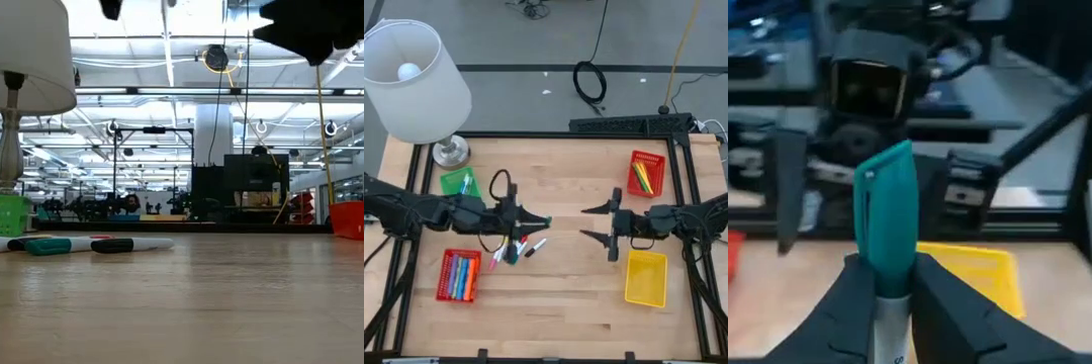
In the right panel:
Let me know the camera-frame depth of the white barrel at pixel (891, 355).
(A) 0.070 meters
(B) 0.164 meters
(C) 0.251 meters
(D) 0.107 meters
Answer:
(D)
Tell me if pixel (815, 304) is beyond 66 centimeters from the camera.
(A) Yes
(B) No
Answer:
(B)
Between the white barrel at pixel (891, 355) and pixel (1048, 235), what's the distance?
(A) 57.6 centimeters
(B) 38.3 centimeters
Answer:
(A)
